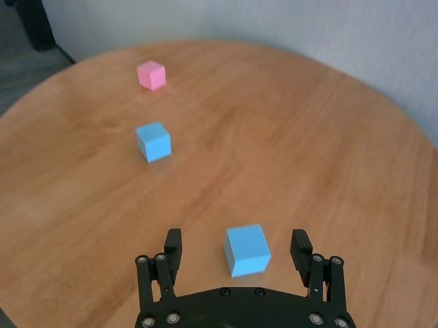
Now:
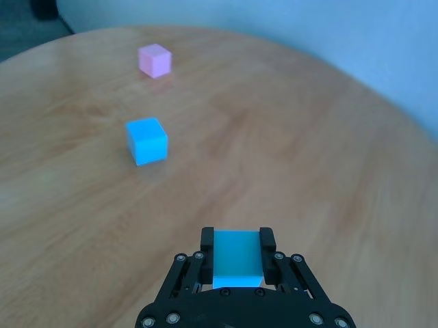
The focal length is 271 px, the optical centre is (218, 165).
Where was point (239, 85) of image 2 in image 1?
[227, 86]
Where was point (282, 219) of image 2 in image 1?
[272, 190]
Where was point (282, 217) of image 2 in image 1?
[271, 189]
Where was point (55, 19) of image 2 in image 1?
[53, 48]
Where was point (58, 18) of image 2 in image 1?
[56, 47]
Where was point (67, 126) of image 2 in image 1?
[87, 138]
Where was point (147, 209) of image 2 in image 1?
[160, 194]
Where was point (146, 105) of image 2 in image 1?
[149, 113]
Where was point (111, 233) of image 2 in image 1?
[134, 215]
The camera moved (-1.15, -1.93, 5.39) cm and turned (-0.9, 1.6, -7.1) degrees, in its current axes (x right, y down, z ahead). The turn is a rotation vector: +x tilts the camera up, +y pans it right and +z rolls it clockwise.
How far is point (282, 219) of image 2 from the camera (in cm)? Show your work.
Same point in image 1: (272, 190)
Lens distortion: small
With the camera's turn undone = (272, 190) rotated by (0.9, -1.6, 7.1) degrees = (261, 192)
Parallax in y = 192 − 219 = -27 px
Pixels from centre = 192 − 165 = 27 px
Depth = (focal length × move down − pixels from centre × move ahead) ÷ parallax = (271 × (-1.93) − 27 × 5.39) ÷ (-27) = (-523.03 − 145.53) ÷ (-27) = -668.56 ÷ (-27) = 24.8 cm
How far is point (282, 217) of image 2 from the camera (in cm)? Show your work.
Same point in image 1: (271, 189)
Lens distortion: small
With the camera's turn undone = (271, 189) rotated by (0.9, -1.6, 7.1) degrees = (260, 190)
Parallax in y = 190 − 217 = -27 px
Pixels from centre = 190 − 165 = 25 px
Depth = (focal length × move down − pixels from centre × move ahead) ÷ parallax = (271 × (-1.93) − 25 × 5.39) ÷ (-27) = (-523.03 − 134.75) ÷ (-27) = -657.78 ÷ (-27) = 24.4 cm
